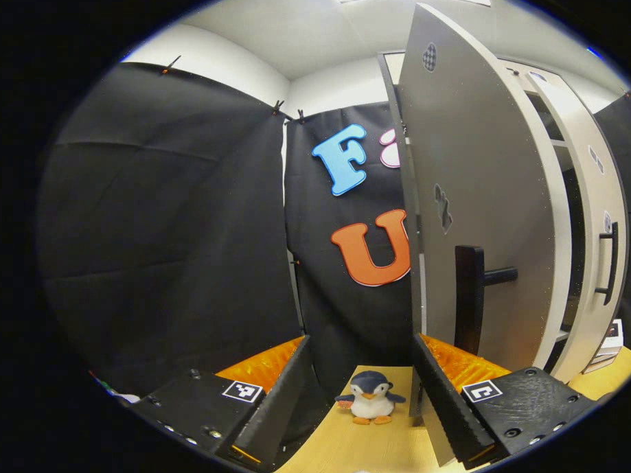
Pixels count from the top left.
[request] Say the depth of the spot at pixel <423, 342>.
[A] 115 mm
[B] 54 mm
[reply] [A]
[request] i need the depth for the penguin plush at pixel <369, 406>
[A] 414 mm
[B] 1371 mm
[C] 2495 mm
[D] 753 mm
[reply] [A]
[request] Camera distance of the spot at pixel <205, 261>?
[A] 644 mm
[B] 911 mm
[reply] [A]
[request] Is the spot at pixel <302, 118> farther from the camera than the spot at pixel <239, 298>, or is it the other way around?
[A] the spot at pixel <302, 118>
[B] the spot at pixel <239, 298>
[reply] [A]
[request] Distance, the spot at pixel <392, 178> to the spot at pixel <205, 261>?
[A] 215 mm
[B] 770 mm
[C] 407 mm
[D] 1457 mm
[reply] [B]
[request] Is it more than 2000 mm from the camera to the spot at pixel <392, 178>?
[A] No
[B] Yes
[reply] [A]
